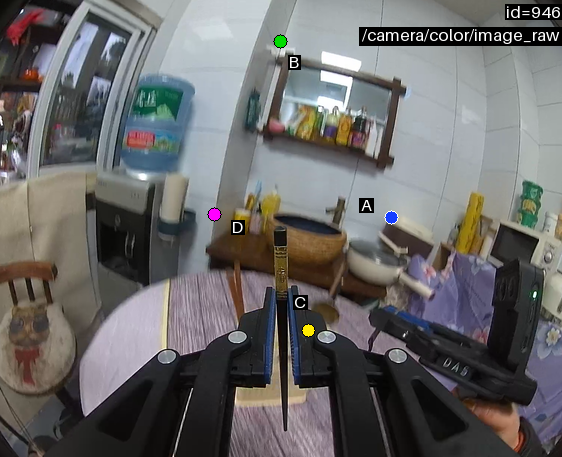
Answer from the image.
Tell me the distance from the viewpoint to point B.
The z-distance from the camera to point B is 1024 millimeters.

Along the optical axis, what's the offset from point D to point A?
With point D set to zero depth, point A sits at 162 millimeters.

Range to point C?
As far as I can tell, point C is 82 millimeters from the camera.

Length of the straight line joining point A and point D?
The 3D distance between point A and point D comes to 882 millimeters.

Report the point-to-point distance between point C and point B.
Measured in 3D, the distance from point C to point B is 1491 millimeters.

